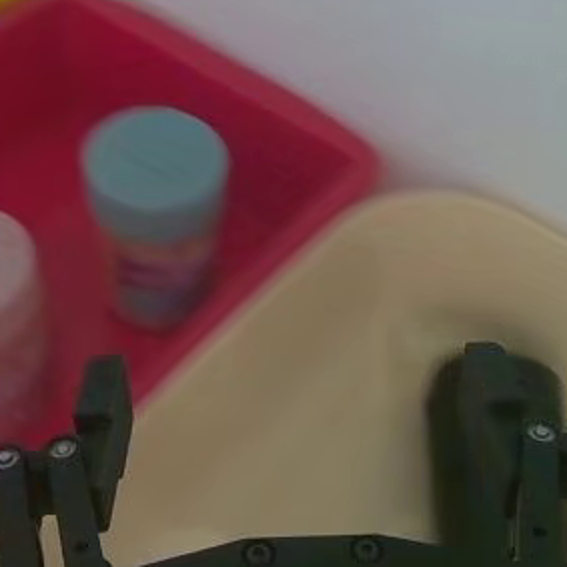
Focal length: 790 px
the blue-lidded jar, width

1.7 inches.

